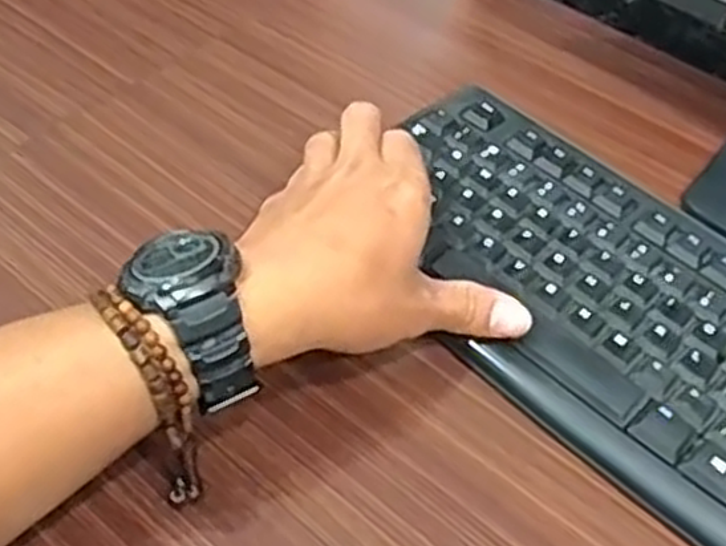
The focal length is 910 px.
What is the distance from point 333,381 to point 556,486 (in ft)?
0.34

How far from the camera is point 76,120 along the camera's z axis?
0.51 meters

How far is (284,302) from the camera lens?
0.34 m

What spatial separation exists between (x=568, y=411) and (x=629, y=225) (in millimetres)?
118

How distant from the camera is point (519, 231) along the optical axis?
0.46 m

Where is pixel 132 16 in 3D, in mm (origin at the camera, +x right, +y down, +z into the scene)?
(-149, -166, 569)

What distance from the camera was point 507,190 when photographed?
0.48 metres

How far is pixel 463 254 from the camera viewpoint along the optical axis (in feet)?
1.48

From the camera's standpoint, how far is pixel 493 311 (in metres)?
0.41

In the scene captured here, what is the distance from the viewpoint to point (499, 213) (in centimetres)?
47.0

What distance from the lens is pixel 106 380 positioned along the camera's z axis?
308 millimetres

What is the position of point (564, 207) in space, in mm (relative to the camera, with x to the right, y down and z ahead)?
(102, -35, 478)

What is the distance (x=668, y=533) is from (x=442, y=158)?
21.2 centimetres

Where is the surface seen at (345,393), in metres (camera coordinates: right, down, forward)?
(-0.009, 0.052, 0.408)

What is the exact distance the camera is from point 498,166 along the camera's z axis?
0.49 meters
